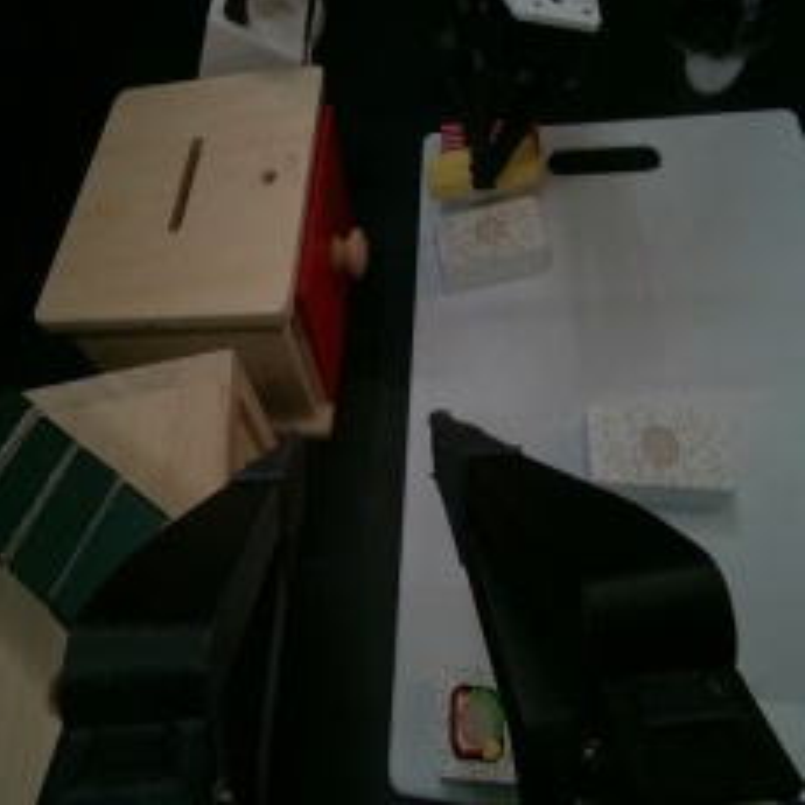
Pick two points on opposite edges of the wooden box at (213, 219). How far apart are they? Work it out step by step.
Actual span ≈ 17.0 cm
Edge pixels: (88, 178), (360, 268)
Span in the image = √((360 - 88)² + (268 - 178)²) = 287 px
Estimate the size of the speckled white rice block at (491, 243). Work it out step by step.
Actual span ≈ 6.6 cm
Edge pixels: (443, 255), (545, 230)
Span in the image = √((545 - 443)² + (255 - 230)²) = 105 px
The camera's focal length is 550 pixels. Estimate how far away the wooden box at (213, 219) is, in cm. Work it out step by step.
Distance = focal length × actual span / span in the image = 550 × 17.0 / 287 = 32.6 cm
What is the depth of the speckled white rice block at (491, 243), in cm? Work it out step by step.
Distance = focal length × actual span / span in the image = 550 × 6.6 / 105 = 34.6 cm
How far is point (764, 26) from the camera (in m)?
0.36
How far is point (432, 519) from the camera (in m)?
0.32
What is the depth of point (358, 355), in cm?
36.9
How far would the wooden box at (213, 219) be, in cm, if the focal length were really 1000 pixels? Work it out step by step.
Distance = focal length × actual span / span in the image = 1000 × 17.0 / 287 = 59.2 cm
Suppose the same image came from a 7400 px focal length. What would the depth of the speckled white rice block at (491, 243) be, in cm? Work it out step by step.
Distance = focal length × actual span / span in the image = 7400 × 6.6 / 105 = 465.1 cm
